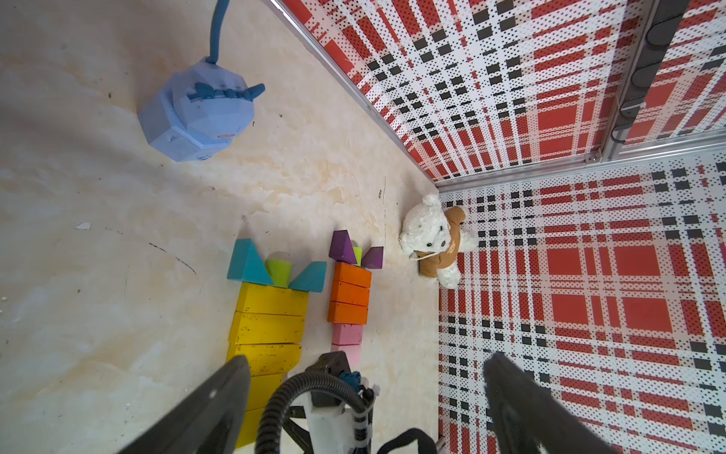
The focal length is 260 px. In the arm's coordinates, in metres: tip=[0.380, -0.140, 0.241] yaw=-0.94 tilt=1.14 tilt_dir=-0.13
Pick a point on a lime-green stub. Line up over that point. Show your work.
Lime-green stub: pixel (280, 269)
Spot straight below the gripper: (146, 328)
Offset right in the picture ≈ 0.119 m
Offset up in the picture ≈ 0.054 m
Picture right, in the arm's axes = (cos(yaw), sin(yaw)) = (cos(-0.94), sin(-0.94)) = (0.590, -0.808)
Picture up, in the arm's axes = (-sin(yaw), cos(yaw)) = (0.808, 0.590)
Move = offset right × picture right + offset up × picture up = 0.119 × (0.590, -0.808) + 0.054 × (0.808, 0.590) = (0.114, -0.064) m
Goal = tip + move = (0.380, -0.140) + (0.114, -0.064) = (0.494, -0.204) m
Distance to move = √(0.114² + (-0.064)²) = 0.131 m
Lined up before moving (within 0.02 m)? 0.131 ≥ 0.02, so no
